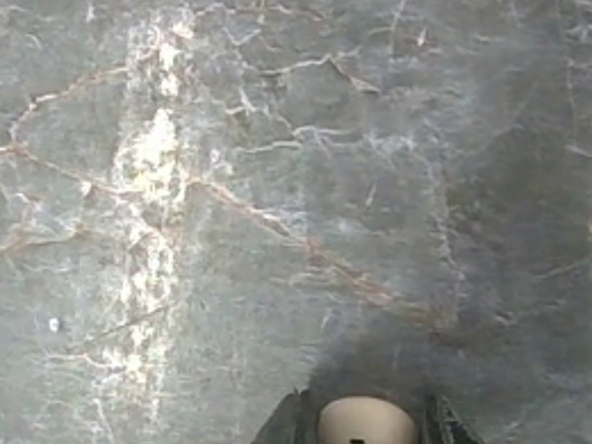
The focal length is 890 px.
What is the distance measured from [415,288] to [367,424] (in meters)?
0.02

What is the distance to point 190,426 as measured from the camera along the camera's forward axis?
6.21 inches

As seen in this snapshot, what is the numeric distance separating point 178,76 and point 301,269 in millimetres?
37

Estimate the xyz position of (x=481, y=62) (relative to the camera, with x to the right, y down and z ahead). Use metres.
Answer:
(0.029, -0.024, 0.137)

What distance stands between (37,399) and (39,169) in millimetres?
42

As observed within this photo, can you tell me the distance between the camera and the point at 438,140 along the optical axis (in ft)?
0.46

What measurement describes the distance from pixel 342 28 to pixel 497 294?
0.05m

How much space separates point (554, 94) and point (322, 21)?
1.47 inches

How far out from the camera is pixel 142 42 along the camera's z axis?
147mm

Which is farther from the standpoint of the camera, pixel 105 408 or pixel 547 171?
pixel 105 408

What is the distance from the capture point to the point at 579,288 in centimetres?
14.0

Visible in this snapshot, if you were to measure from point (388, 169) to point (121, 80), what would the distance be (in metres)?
0.04

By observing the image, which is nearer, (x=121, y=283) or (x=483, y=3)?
(x=483, y=3)

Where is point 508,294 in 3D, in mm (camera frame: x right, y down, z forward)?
(35, 12, 142)

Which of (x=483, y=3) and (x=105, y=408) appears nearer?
(x=483, y=3)

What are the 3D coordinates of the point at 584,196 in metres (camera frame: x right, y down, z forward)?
(0.045, -0.004, 0.137)

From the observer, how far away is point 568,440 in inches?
5.70

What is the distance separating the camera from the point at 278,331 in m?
0.15

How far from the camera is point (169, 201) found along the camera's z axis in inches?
5.93

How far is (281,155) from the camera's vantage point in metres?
0.15

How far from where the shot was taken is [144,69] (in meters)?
0.15
